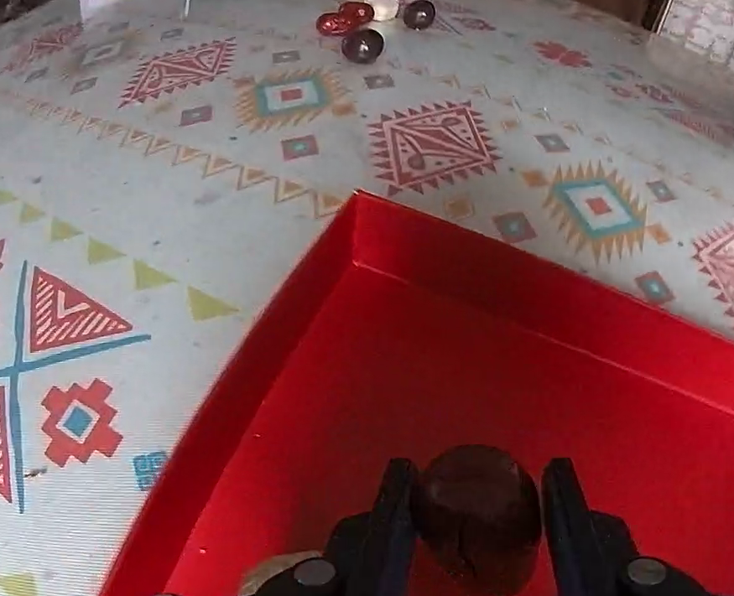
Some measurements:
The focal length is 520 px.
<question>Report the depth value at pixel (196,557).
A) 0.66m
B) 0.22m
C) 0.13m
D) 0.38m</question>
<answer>C) 0.13m</answer>
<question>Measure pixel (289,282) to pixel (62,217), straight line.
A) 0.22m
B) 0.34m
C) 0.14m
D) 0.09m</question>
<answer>C) 0.14m</answer>
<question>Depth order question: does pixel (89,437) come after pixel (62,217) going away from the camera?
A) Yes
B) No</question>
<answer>B) No</answer>
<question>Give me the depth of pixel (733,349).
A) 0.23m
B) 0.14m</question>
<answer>B) 0.14m</answer>
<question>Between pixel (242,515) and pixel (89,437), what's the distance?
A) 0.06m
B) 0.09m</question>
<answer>A) 0.06m</answer>
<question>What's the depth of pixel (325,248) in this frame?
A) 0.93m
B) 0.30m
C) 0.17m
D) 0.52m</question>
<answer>C) 0.17m</answer>
